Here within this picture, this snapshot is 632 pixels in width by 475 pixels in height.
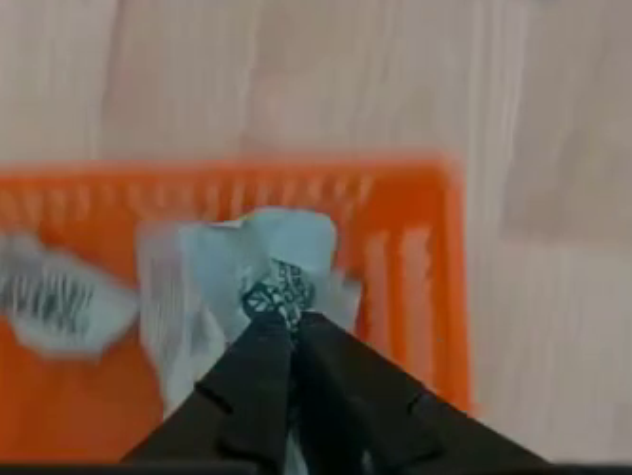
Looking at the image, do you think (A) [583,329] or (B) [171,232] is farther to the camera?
(A) [583,329]

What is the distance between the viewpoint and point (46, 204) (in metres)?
0.160

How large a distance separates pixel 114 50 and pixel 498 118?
0.439 feet

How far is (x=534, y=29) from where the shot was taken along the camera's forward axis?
0.225 metres

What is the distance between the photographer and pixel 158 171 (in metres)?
0.149

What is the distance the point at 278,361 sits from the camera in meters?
0.084

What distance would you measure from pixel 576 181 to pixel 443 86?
5.6cm

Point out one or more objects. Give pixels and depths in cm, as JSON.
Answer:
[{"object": "tray", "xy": [148, 187], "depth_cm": 15.4}]

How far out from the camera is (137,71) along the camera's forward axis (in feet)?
0.667

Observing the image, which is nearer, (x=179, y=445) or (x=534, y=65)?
(x=179, y=445)

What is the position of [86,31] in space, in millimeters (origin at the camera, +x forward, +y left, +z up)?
(201, 79, 71)

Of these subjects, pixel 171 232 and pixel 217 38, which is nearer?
pixel 171 232

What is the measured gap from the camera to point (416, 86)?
0.218 metres

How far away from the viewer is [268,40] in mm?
211

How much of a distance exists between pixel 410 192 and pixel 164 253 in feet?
0.251

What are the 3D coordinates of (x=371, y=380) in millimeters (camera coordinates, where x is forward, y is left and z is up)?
(79, -7, -18)

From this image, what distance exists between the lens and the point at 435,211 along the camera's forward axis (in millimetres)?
162

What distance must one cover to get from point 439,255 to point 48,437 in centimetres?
13.6
